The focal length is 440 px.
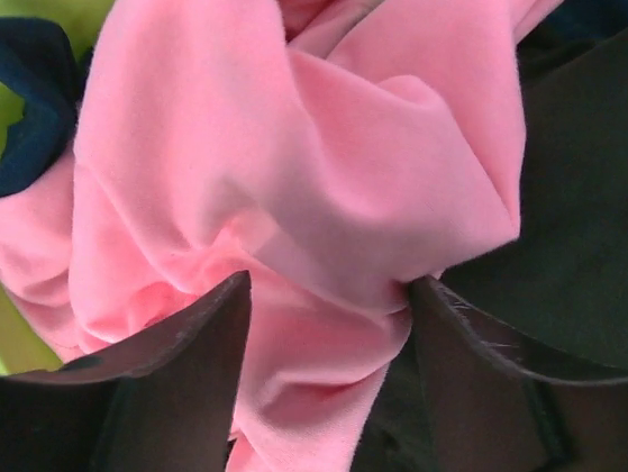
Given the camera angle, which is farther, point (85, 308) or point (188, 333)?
point (85, 308)

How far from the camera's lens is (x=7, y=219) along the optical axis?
0.589ft

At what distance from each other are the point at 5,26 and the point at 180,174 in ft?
0.322

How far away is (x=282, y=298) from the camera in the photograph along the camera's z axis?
145 mm

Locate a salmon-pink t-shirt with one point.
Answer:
[309, 162]

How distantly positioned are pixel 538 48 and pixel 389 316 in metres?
0.150

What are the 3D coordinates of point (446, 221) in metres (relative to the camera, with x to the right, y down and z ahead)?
(0.039, -0.004, 0.125)

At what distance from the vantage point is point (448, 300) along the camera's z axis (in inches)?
4.46

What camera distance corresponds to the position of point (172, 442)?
78 mm

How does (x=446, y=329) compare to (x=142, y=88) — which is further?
(x=142, y=88)

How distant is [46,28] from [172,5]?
0.294ft

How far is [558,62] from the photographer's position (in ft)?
0.615

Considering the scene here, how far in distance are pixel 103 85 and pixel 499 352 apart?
13.3cm

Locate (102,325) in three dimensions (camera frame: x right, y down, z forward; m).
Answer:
(-0.087, 0.037, 0.180)

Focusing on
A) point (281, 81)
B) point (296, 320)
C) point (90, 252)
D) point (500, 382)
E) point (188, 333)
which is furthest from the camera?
point (90, 252)

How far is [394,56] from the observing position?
14.4cm

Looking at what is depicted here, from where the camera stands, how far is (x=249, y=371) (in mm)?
146

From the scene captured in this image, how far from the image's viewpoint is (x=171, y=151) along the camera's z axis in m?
0.138
